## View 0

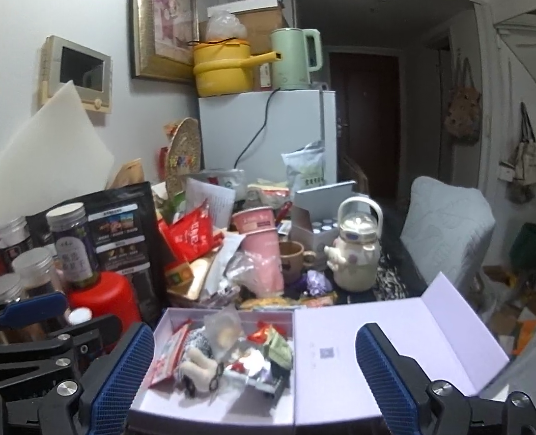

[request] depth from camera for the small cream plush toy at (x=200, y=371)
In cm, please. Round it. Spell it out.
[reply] Thirty-seven centimetres
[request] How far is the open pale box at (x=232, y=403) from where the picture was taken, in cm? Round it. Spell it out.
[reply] Thirty-six centimetres
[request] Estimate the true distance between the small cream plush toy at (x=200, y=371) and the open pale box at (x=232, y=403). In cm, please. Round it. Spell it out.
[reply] Six centimetres
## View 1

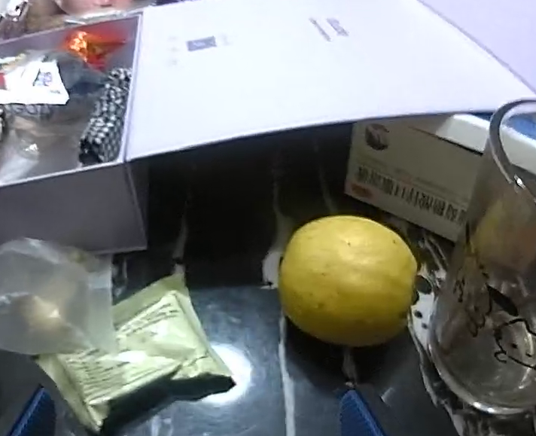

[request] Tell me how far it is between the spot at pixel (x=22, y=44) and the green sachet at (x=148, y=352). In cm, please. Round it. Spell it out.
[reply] Thirty-one centimetres
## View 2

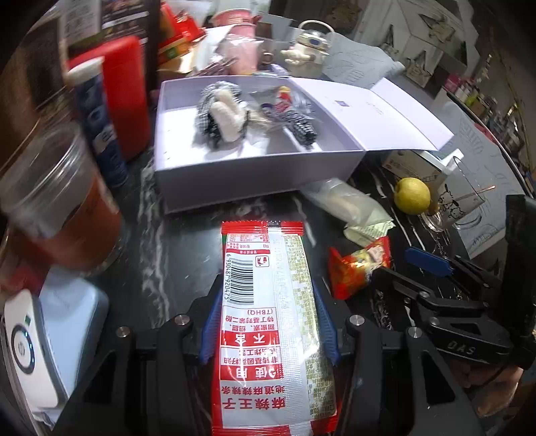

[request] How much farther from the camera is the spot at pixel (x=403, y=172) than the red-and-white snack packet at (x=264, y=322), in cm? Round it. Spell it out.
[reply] Twenty-one centimetres
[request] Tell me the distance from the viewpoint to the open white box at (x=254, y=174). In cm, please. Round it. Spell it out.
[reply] Nineteen centimetres
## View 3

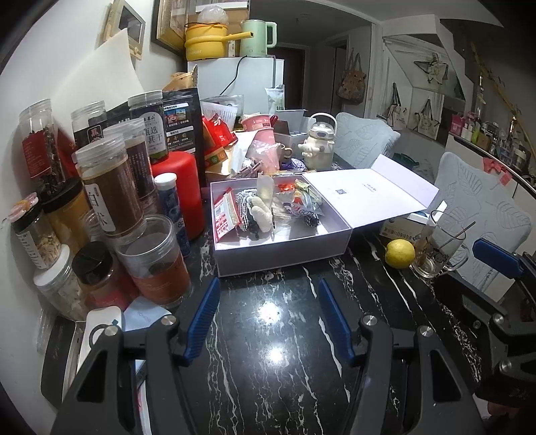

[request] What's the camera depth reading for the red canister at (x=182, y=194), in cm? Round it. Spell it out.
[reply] Thirty-one centimetres
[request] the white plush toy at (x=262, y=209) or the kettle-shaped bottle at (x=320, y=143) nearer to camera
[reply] The white plush toy
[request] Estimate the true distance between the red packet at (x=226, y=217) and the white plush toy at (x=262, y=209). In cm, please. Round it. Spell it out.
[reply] Seven centimetres
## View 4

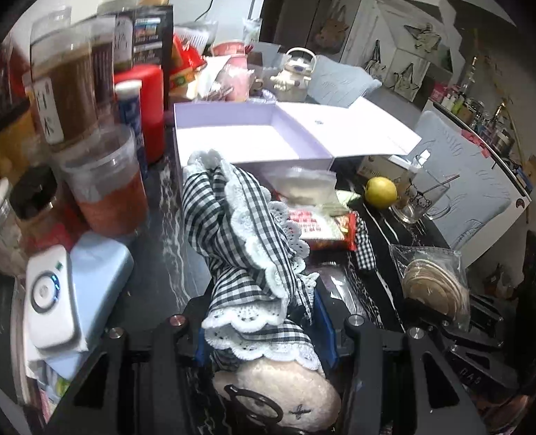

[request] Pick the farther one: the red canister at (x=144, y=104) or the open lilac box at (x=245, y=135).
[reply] The open lilac box
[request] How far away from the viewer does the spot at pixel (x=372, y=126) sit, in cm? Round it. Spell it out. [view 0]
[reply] Three hundred sixty-eight centimetres
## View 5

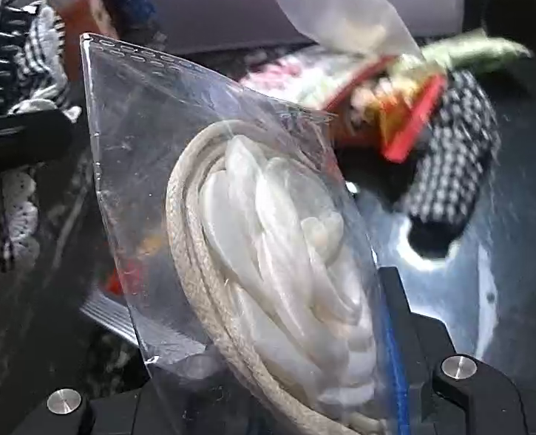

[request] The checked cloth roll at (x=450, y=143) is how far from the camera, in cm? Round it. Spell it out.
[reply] Twenty centimetres
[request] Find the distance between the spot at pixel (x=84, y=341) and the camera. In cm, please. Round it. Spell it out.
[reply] Twenty-one centimetres
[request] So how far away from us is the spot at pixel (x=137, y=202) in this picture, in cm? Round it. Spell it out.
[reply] Seven centimetres
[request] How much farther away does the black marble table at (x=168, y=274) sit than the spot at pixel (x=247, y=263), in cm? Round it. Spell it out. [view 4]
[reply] Twelve centimetres
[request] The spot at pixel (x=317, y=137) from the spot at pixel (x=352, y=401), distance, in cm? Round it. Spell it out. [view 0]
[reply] Ninety-three centimetres
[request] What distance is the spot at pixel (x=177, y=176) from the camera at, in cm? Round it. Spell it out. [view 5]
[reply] Eight centimetres
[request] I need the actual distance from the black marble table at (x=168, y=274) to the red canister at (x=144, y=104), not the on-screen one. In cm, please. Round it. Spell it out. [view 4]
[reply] Twenty-two centimetres
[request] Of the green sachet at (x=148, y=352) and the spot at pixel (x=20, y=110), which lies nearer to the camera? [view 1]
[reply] The green sachet at (x=148, y=352)
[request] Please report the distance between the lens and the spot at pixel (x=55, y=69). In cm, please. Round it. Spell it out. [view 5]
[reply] Sixteen centimetres
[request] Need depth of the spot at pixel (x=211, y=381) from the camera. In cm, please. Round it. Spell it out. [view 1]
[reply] Nineteen centimetres
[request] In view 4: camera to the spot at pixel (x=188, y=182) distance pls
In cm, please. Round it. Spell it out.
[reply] Nine centimetres
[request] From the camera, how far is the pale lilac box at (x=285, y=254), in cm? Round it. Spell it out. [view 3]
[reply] Thirty-one centimetres
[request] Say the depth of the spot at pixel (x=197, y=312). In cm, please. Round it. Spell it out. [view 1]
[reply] Twenty-two centimetres
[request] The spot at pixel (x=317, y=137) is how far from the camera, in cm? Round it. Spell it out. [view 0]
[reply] One hundred seven centimetres
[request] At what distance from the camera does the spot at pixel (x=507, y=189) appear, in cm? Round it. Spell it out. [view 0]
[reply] One hundred fifty-five centimetres
